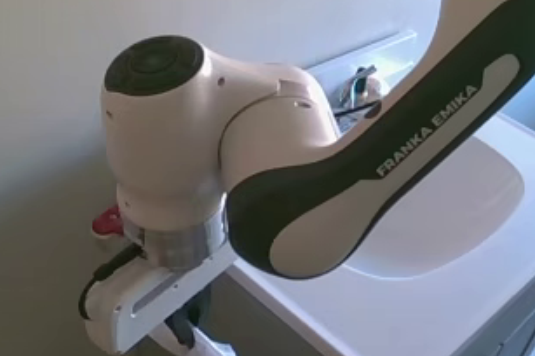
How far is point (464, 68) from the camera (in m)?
0.427
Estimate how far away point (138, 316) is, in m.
0.605
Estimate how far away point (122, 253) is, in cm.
57.0
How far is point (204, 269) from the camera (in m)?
0.651
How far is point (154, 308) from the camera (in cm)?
61.7
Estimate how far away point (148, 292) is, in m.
0.602
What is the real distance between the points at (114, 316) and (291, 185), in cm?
21.9
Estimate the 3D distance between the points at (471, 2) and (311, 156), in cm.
13.9
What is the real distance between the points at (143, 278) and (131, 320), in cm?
4.4
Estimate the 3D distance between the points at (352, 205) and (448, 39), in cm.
12.1
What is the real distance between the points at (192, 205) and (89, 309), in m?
0.126
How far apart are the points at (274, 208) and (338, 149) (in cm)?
5.8
